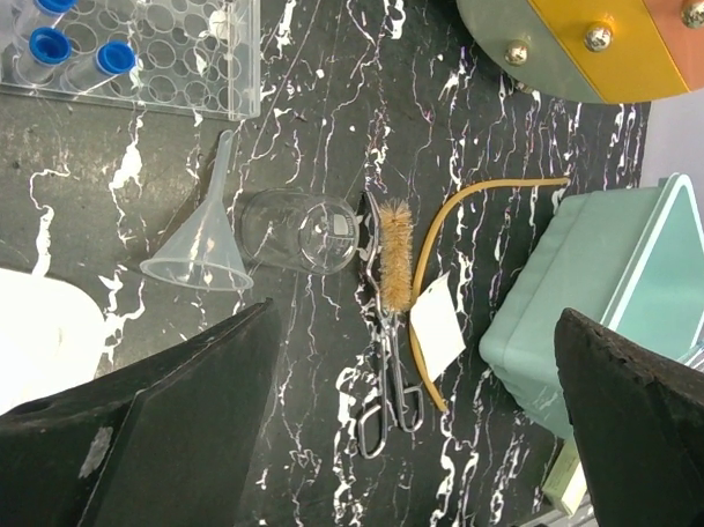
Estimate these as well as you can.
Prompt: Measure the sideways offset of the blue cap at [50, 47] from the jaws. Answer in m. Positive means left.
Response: 0.149

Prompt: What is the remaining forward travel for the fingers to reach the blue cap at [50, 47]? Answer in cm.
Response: 11.1

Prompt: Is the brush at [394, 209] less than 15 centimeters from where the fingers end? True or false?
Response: False.

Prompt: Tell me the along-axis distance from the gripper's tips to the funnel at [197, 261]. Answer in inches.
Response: 4.1

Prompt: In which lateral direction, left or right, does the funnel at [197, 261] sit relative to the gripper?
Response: left

